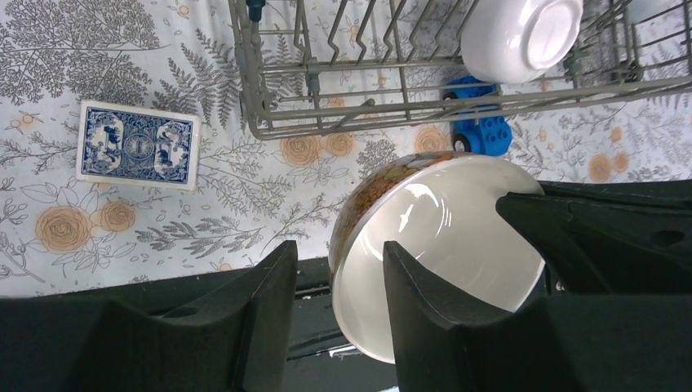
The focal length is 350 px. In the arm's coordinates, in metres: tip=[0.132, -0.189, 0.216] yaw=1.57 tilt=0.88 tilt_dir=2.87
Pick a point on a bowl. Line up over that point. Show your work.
Bowl: pixel (457, 220)
Spot straight below the gripper: (342, 243)
Offset right in the picture ≈ 0.078 m
Offset up in the picture ≈ 0.005 m
Picture right, in the arm's axes = (cos(yaw), sin(yaw)) = (cos(1.57), sin(1.57)) = (0.001, 1.000)
Picture up, in the arm's axes = (-sin(yaw), cos(yaw)) = (-1.000, 0.001)
Move = offset right × picture right + offset up × picture up = 0.078 × (0.001, 1.000) + 0.005 × (-1.000, 0.001) = (-0.005, 0.078) m
Goal = tip + move = (0.132, -0.189) + (-0.005, 0.078) = (0.127, -0.111) m
Distance to move = √((-0.005)² + 0.078²) = 0.078 m
Already lined up (within 0.02 m)? 0.078 ≥ 0.02, so no
